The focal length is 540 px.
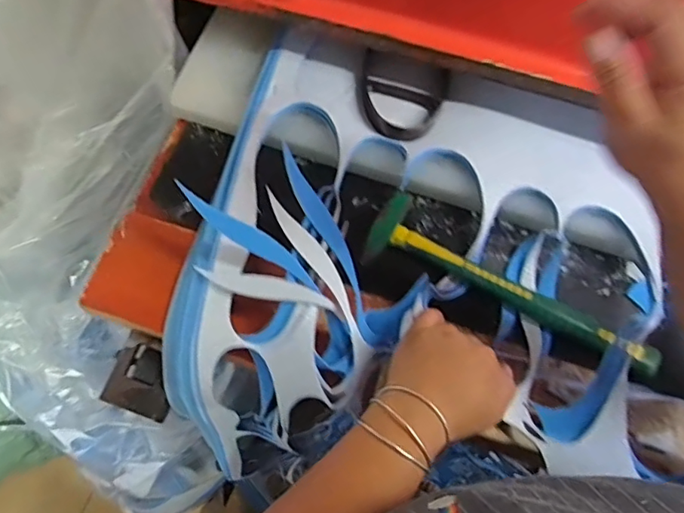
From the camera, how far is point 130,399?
52.7cm

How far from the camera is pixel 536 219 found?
0.586m

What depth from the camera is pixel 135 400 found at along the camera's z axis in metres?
0.527

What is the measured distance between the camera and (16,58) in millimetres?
604

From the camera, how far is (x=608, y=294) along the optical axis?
590mm

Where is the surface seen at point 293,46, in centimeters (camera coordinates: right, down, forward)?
(-5.5, -23.8, 60.8)

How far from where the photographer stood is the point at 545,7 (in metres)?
0.505

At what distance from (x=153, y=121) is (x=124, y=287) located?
0.693 feet

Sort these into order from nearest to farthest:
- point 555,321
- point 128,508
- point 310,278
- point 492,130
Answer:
1. point 310,278
2. point 555,321
3. point 492,130
4. point 128,508

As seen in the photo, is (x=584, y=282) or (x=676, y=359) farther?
(x=584, y=282)

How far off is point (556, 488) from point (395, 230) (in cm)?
31.6

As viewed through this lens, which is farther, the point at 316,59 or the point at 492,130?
the point at 492,130

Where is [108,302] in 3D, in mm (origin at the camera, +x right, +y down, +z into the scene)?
(-236, 46, 528)

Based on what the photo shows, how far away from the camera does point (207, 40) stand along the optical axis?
0.622 meters

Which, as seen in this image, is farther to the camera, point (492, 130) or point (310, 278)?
point (492, 130)

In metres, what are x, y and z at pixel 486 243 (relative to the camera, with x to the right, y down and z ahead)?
(0.154, -0.014, 0.590)

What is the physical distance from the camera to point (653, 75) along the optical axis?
322 millimetres

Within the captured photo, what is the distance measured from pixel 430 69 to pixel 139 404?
0.461m

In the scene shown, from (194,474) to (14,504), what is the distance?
1.917 ft

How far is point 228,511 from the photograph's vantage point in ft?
4.407

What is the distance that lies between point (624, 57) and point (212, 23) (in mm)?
455

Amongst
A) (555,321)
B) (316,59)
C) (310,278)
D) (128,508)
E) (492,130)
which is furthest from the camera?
(128,508)

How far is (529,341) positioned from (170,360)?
14.00 inches
